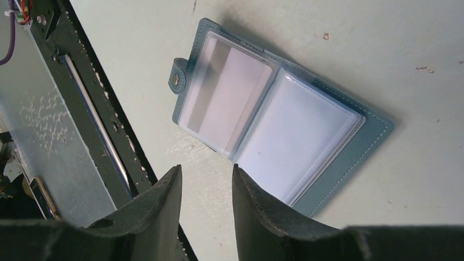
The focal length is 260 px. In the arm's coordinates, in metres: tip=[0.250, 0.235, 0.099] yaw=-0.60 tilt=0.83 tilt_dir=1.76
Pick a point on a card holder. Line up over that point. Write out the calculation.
Card holder: at (286, 126)
Spot straight below the gripper: (265, 137)
Error right in the image ≈ 0.015 m
Error up in the image ≈ 0.012 m
Image right, in the arm's axes = (cos(yaw), sin(yaw)) = (cos(-0.60), sin(-0.60)) = (0.825, -0.565)
Image up, in the arm's axes = (-sin(yaw), cos(yaw)) = (0.565, 0.825)
Move = error right × image right + error up × image up = 0.015 × (0.825, -0.565) + 0.012 × (0.565, 0.825) = (0.019, 0.001) m
Goal = tip + move = (0.250, 0.235) + (0.019, 0.001) = (0.269, 0.236) m
Distance to move = √(0.019² + 0.001²) = 0.019 m
Lined up to begin with (within 0.02 m)? 0.019 < 0.02, so yes
